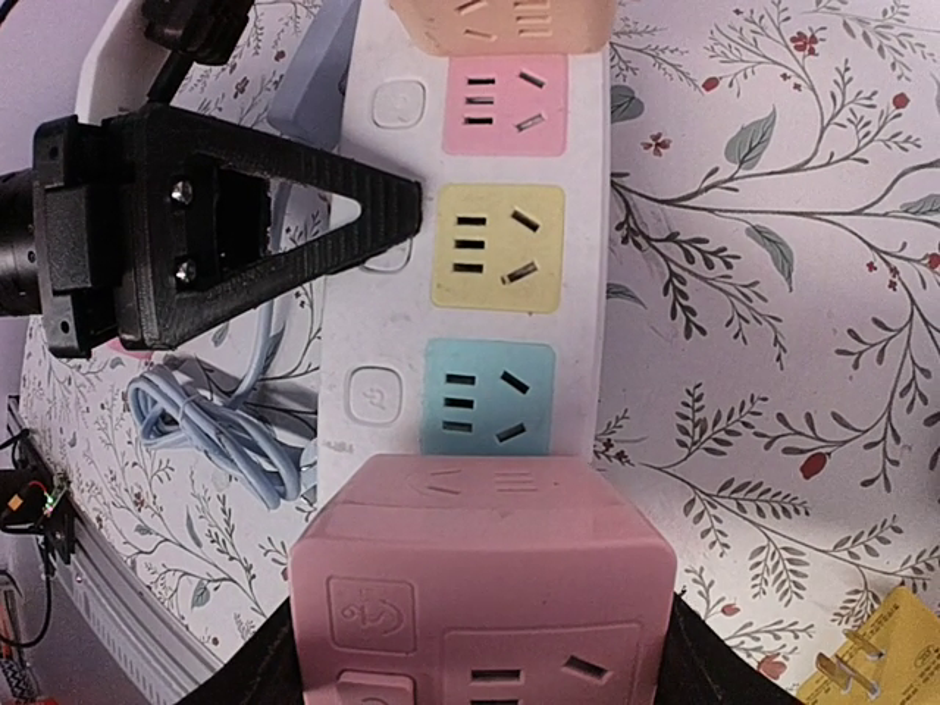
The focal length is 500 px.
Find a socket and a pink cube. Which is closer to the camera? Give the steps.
Socket: at (501, 234), depth ~ 12.7 cm
Pink cube: at (461, 580), depth ~ 6.5 cm
Depths: 6.5 < 12.7
Closer to the camera: pink cube
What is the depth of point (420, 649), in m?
0.065
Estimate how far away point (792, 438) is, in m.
0.149
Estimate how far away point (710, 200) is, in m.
0.168
